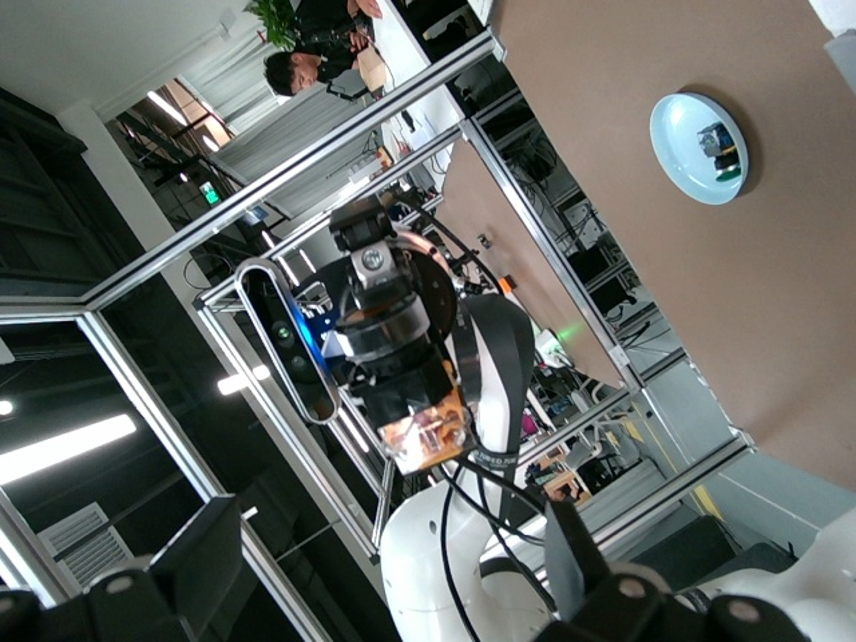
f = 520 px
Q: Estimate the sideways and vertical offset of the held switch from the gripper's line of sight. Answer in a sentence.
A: Lining up the fingers on the held switch means moving them 1.1 centimeters to the right and 0.3 centimeters up.
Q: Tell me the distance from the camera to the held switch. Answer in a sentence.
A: Relative to the camera, the held switch sits at a depth of 22.5 centimeters.
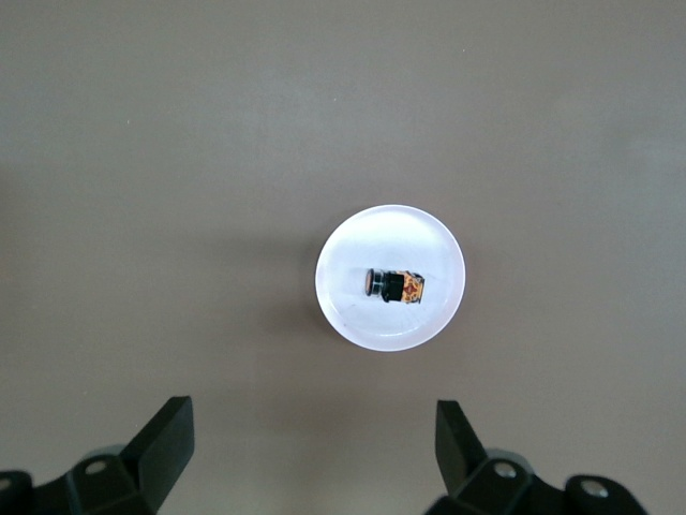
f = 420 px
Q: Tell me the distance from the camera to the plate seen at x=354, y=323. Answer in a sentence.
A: Relative to the camera, the plate seen at x=354, y=323 sits at a depth of 53.4 centimeters.
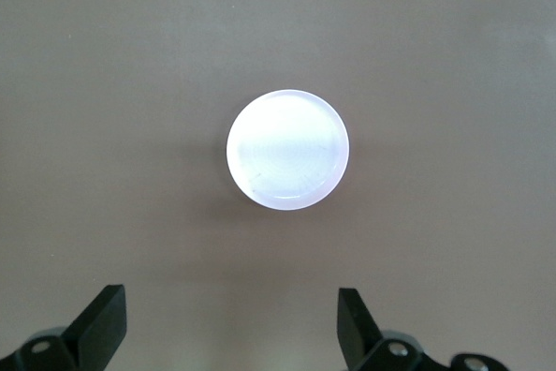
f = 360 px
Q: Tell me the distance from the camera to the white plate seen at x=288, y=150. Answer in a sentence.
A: Relative to the camera, the white plate sits at a depth of 56.2 centimeters.
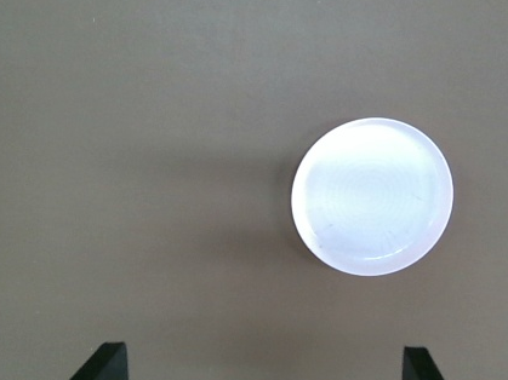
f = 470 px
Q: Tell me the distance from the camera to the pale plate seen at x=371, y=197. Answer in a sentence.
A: Relative to the camera, the pale plate seen at x=371, y=197 sits at a depth of 54.9 centimeters.
